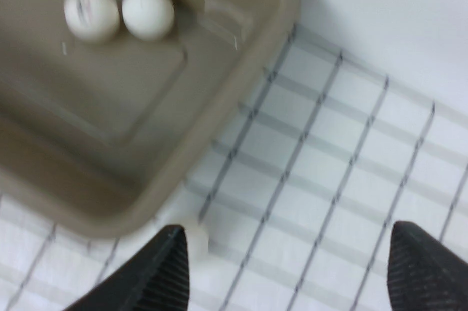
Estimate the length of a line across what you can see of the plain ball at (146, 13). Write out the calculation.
Actual span ~ 4.0 cm
Endpoints: (122, 13), (174, 13)
Apparent span = 174 - 122 = 52 px
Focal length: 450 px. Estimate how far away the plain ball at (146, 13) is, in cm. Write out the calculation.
Depth = focal length * actual span / apparent span = 450 * 4.0 / 52 = 34.6 cm
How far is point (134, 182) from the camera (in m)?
0.354
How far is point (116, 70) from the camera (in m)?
0.368
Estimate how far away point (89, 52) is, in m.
0.368
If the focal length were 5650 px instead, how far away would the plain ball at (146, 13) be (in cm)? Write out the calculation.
Depth = focal length * actual span / apparent span = 5650 * 4.0 / 52 = 434.6 cm
